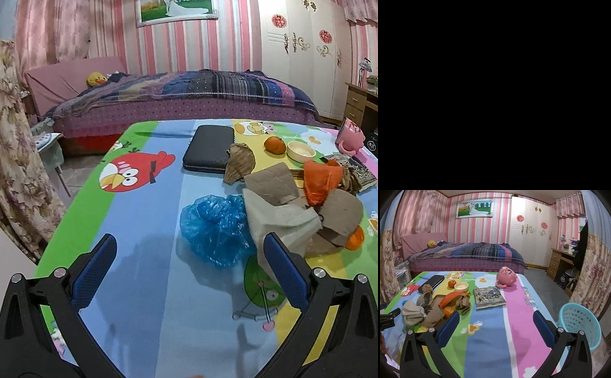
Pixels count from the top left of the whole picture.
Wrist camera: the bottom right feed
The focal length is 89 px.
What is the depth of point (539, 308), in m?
0.282
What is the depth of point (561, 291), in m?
1.391
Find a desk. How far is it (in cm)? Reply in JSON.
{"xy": [559, 262], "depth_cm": 155.7}
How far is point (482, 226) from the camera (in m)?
2.512
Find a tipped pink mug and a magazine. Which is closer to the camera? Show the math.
Tipped pink mug: pixel (507, 277), depth ≈ 37.6 cm
Magazine: pixel (489, 297), depth ≈ 29.9 cm
Compare the depths: 29.9 < 37.6
Closer: magazine
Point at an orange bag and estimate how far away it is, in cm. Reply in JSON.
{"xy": [452, 297], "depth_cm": 24.2}
